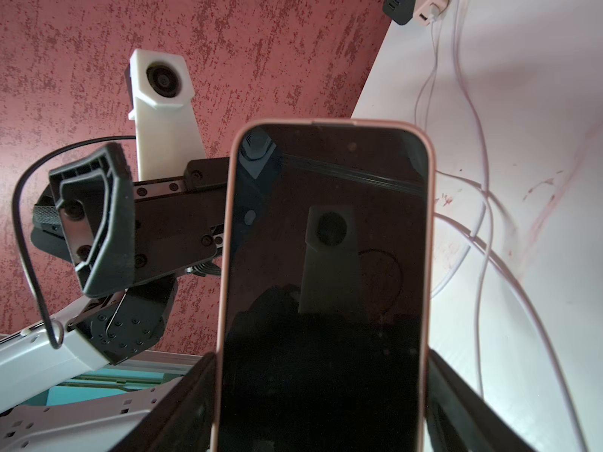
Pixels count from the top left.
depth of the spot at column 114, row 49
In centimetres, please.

around 44 centimeters

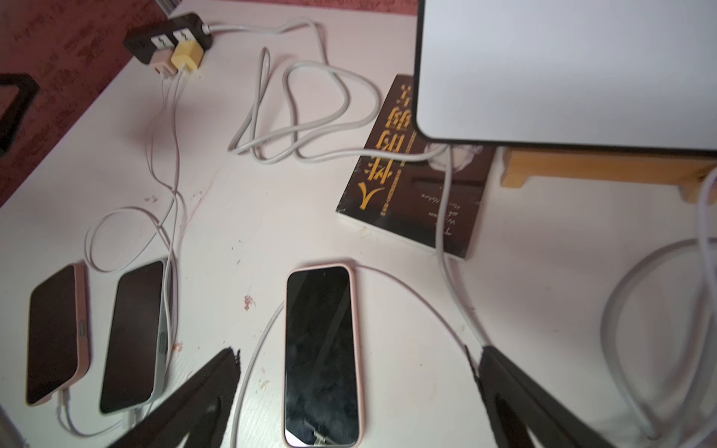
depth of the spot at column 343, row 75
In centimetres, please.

around 39 centimeters

